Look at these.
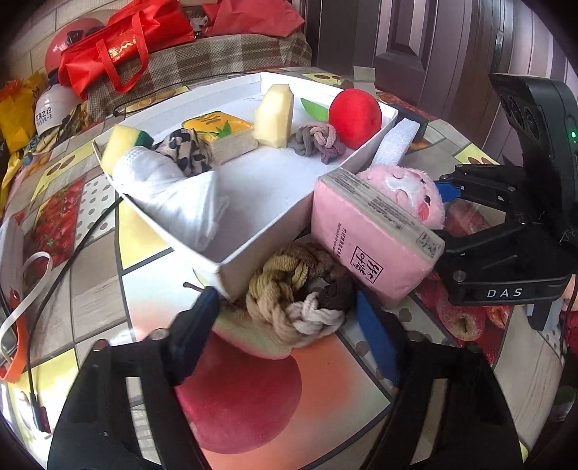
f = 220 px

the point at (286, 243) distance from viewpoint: 12.4 cm
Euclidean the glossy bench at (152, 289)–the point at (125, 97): 62.4 cm
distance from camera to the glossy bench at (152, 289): 11.8 cm
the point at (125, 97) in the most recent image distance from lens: 40.5 cm
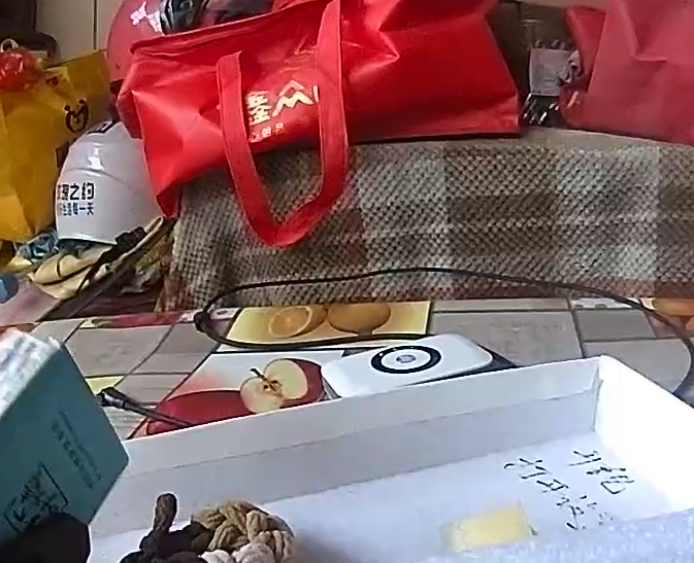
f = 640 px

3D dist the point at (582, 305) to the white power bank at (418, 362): 15.9 cm
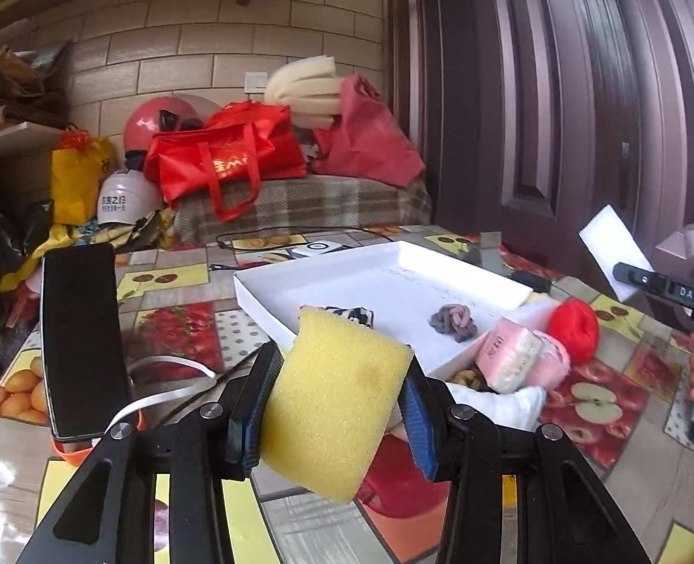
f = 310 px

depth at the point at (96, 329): 17.5 cm
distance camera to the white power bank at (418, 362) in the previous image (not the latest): 36.3 cm
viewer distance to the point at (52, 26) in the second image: 96.9 cm
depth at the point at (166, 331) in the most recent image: 30.0 cm
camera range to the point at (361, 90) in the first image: 17.7 cm
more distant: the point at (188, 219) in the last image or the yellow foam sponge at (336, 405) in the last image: the point at (188, 219) in the last image
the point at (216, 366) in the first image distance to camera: 9.5 cm
